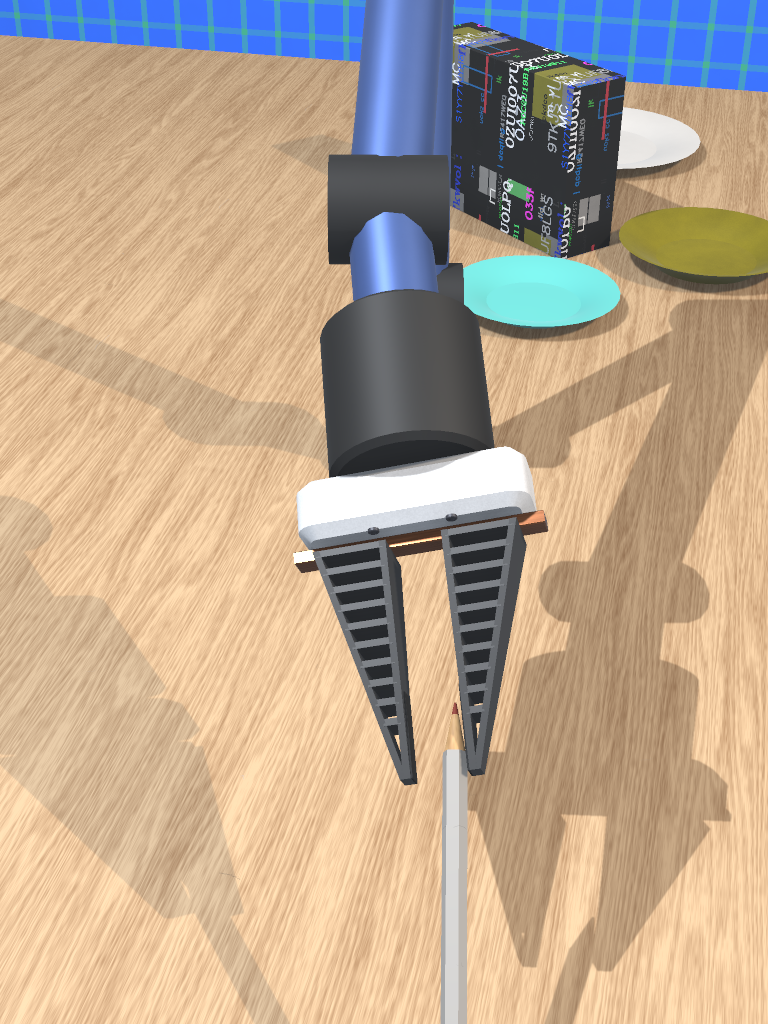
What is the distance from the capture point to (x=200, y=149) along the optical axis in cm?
151.4

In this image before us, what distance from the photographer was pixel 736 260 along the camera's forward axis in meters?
1.273

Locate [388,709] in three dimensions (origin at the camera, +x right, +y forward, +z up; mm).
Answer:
(2, 596, -81)

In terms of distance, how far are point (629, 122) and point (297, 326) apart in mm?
593

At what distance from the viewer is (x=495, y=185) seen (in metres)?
1.320

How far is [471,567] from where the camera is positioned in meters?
0.602

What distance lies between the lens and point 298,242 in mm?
1309

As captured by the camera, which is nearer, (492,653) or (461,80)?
(492,653)

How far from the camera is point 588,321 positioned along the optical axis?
1.176m

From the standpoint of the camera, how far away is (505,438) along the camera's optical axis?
1017 mm

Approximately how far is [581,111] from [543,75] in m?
0.046

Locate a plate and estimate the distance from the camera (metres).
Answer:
(538,291), 1.215 metres

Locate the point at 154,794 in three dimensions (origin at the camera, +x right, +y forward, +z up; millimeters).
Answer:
(-114, 720, -140)

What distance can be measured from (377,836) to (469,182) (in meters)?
0.804

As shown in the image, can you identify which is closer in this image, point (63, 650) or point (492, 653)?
point (492, 653)

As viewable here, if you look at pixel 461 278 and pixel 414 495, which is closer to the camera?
pixel 414 495

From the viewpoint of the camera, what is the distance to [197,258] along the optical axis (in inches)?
50.26

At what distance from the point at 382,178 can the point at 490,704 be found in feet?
0.844
